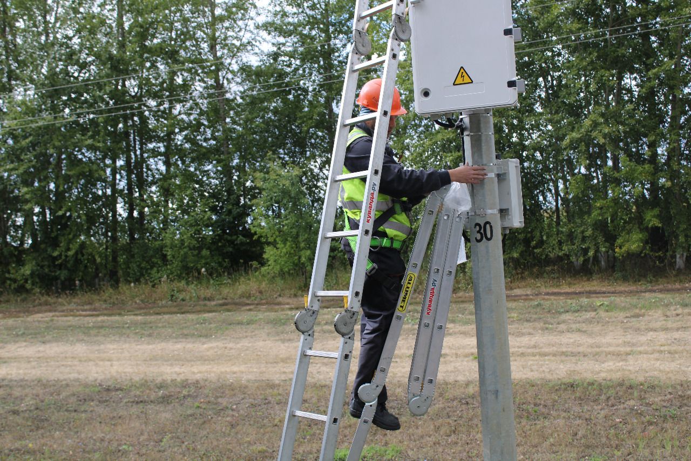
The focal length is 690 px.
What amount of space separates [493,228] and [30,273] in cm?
2602

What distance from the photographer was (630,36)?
21.4 m

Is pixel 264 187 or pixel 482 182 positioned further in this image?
pixel 264 187

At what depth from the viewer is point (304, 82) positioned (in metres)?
31.0

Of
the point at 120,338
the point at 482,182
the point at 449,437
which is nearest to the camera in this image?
the point at 482,182

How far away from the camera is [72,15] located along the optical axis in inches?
1101

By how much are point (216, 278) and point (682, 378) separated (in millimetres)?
19138

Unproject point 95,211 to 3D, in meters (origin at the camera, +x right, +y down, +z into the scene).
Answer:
(-10.02, -0.76, 27.73)

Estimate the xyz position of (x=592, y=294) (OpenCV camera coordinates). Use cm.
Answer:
(637, 164, 1783)

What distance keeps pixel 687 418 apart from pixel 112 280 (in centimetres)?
2497

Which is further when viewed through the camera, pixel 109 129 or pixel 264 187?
pixel 109 129

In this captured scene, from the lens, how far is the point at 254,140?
31.1m

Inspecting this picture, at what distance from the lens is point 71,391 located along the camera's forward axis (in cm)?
948

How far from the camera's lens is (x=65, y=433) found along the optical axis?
24.8ft

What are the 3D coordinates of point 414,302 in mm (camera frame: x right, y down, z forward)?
(1798, 1861, 17906)

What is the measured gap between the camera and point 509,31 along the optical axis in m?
4.04

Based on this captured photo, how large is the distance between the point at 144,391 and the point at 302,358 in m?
5.53

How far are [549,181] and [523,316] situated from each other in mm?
10392

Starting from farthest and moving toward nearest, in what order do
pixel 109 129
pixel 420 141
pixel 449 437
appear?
pixel 109 129, pixel 420 141, pixel 449 437

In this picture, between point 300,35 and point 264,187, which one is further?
point 300,35

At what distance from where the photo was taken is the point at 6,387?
1001 cm

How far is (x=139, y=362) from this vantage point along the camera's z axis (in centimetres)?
1177

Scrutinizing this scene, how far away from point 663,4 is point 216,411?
18915 millimetres
